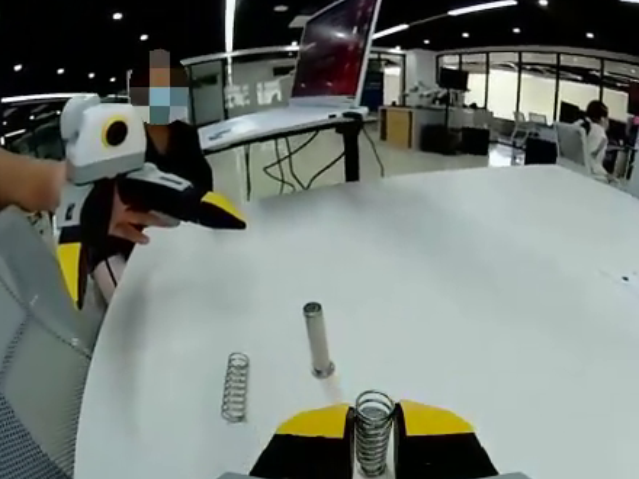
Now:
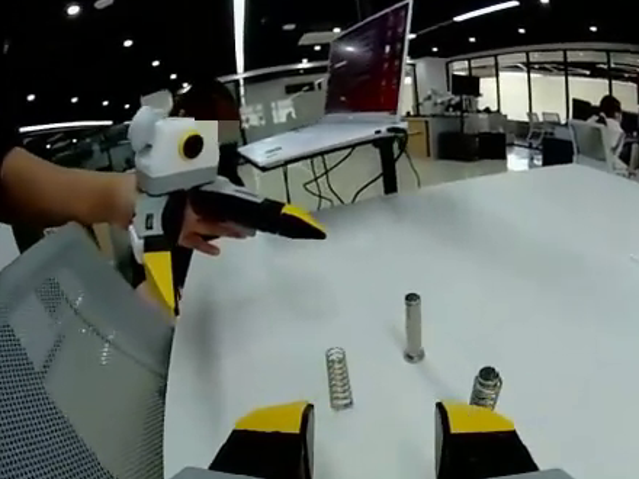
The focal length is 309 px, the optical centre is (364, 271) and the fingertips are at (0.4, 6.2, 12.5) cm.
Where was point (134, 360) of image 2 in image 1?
[69, 345]
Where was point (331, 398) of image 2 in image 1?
[223, 409]
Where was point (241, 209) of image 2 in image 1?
[165, 198]
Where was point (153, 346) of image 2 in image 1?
[86, 332]
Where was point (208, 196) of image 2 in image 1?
[134, 184]
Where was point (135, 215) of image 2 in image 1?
[59, 205]
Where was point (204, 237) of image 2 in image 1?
[135, 226]
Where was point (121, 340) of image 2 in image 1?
[57, 325]
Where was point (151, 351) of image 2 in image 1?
[84, 338]
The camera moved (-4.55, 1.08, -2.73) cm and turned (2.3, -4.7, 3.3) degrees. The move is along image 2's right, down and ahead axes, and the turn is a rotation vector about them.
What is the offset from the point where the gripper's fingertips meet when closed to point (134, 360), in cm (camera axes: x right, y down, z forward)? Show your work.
Match in image 1: (69, 345)
Lens distortion: too large to triangulate
Depth: about 22.2 cm
Right of the camera: about -21.7 cm
Down from the camera: about 8.5 cm
From the fingertips = (right, down, depth) - fingertips = (-21.7, 8.5, 22.2) - (0.4, 6.2, 12.5) = (-22.1, 2.3, 9.7) cm
Would the fingertips close on that exact spot? no
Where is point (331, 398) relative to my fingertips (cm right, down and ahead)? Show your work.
Match in image 1: (223, 409)
Lens distortion: too large to triangulate
Depth: about 20.6 cm
Right of the camera: about -2.3 cm
Down from the camera: about 9.1 cm
From the fingertips = (right, down, depth) - fingertips = (-2.3, 9.1, 20.6) - (0.4, 6.2, 12.5) = (-2.7, 2.9, 8.1) cm
Would the fingertips close on that exact spot? no
